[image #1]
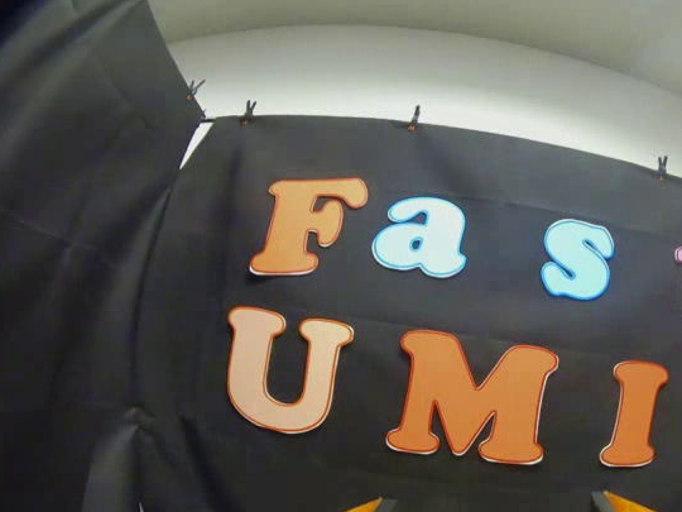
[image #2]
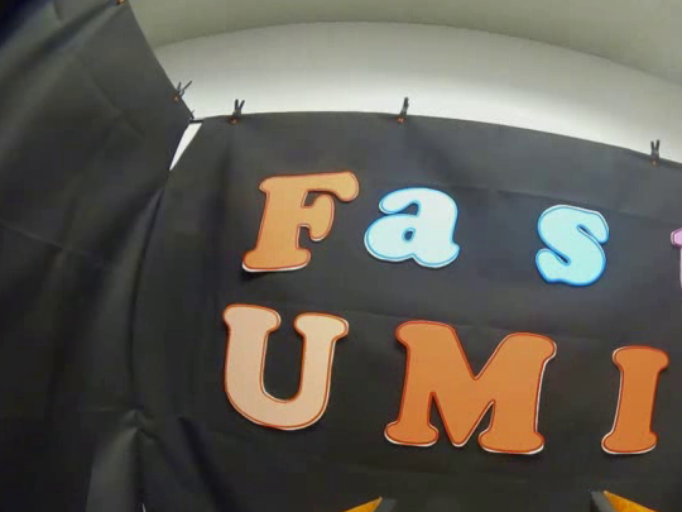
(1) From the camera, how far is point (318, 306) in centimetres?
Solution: 93.4 centimetres
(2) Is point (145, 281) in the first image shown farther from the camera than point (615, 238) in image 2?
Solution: yes
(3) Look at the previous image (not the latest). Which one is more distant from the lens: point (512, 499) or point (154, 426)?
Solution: point (154, 426)
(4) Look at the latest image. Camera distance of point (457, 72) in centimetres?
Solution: 133.8 centimetres
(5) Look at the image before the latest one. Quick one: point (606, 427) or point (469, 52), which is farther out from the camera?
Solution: point (469, 52)
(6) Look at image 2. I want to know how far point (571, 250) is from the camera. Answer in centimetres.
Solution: 87.3 centimetres
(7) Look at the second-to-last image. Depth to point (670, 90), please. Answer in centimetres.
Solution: 122.4 centimetres
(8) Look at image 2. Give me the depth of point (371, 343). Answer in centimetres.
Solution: 88.4 centimetres
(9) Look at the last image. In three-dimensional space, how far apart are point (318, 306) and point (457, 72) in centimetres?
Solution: 108.7 centimetres
